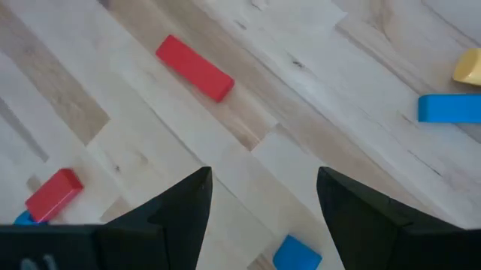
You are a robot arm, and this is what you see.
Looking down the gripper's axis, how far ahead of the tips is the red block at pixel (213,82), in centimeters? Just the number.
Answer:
16.6
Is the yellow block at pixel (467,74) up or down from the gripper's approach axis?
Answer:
up
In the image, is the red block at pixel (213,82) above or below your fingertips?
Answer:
above
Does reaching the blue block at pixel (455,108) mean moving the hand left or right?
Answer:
right
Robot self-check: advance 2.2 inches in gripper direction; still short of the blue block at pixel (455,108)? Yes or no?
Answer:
yes
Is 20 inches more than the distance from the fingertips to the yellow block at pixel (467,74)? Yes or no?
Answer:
yes
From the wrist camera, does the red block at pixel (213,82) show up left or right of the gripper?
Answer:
left
